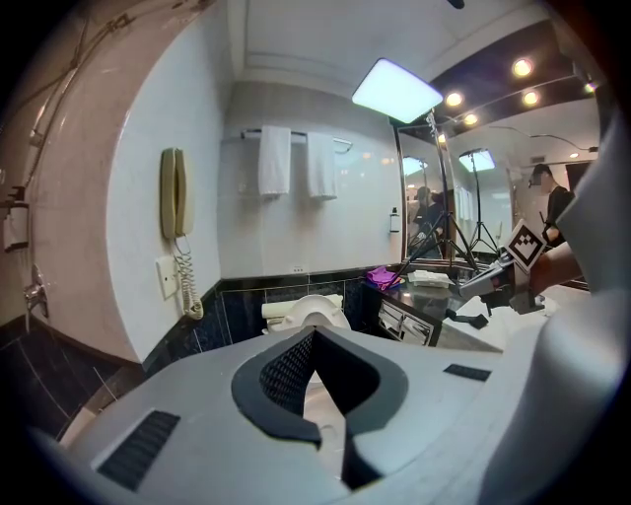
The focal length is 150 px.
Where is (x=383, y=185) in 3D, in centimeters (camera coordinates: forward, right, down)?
(89.4, 47.1, -43.1)

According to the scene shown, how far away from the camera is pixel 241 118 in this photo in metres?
0.609

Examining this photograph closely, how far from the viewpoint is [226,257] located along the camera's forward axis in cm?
67.8

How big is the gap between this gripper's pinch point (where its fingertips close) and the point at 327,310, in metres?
0.578

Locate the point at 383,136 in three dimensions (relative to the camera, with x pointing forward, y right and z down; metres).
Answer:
(0.867, 0.513, -0.827)

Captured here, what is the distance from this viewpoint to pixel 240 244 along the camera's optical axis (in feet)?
2.269

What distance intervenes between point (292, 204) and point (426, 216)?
1.082 meters

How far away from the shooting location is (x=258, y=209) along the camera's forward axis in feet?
2.295

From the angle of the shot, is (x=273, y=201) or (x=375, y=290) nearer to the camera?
(x=273, y=201)

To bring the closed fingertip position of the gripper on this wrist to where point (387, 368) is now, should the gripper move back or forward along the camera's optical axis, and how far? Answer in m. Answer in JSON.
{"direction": "back", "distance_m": 0.063}

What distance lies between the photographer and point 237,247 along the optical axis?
68.9 centimetres

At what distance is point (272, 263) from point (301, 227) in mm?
240

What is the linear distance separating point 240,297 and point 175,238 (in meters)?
0.504

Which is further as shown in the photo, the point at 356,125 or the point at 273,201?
the point at 356,125

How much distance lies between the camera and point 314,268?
2.668 feet

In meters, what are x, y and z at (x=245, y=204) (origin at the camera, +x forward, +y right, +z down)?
(0.679, -0.324, -0.225)

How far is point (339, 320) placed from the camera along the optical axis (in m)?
0.648

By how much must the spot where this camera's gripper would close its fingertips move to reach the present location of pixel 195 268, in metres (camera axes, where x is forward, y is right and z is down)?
(0.320, -0.403, 0.009)

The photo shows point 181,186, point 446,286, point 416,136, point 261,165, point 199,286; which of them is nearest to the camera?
point 181,186

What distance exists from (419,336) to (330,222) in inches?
27.73

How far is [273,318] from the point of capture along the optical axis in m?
0.689

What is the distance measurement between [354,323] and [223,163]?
1.226 m

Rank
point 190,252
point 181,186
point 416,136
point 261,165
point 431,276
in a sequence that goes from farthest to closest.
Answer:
point 416,136 → point 431,276 → point 261,165 → point 190,252 → point 181,186

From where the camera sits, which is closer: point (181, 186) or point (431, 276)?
point (181, 186)

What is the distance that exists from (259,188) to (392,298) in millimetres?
816

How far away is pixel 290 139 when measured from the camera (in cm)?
62.4

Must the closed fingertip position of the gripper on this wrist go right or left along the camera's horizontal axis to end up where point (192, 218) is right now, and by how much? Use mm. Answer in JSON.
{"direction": "left", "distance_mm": 308}
